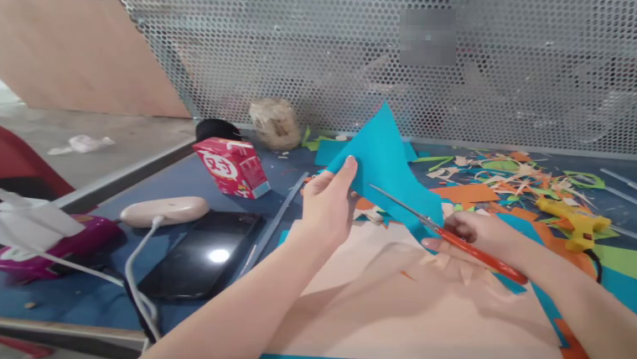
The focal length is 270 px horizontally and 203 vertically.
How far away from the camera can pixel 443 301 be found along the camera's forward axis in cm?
22.8

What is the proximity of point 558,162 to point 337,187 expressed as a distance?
56.3cm

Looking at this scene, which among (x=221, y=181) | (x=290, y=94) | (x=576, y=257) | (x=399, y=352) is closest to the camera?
(x=399, y=352)

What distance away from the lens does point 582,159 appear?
50.6cm

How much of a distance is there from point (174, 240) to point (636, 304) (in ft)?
1.853

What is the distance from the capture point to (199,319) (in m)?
0.211

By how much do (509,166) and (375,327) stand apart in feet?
1.563

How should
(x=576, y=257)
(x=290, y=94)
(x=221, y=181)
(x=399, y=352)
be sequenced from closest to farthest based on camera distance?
(x=399, y=352), (x=576, y=257), (x=221, y=181), (x=290, y=94)

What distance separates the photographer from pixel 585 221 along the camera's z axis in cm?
29.2

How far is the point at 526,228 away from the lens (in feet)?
1.053

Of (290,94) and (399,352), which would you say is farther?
(290,94)

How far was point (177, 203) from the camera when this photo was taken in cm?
42.9

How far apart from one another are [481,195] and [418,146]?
263mm

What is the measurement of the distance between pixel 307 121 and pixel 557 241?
0.589 metres

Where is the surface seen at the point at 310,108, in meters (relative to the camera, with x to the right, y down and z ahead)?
(-0.008, -0.202, 0.670)

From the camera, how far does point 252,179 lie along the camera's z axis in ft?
1.490

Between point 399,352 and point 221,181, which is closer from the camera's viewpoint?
point 399,352

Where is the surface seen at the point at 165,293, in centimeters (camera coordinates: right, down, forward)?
(-15.7, 15.8, 30.1)

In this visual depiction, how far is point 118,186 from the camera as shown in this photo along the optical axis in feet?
1.923

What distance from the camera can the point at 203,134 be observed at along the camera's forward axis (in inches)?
24.85

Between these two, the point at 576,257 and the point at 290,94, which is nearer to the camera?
the point at 576,257

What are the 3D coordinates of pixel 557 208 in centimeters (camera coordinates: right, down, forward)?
(36.2, 4.9, 33.0)

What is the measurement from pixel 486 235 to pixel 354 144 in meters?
0.172
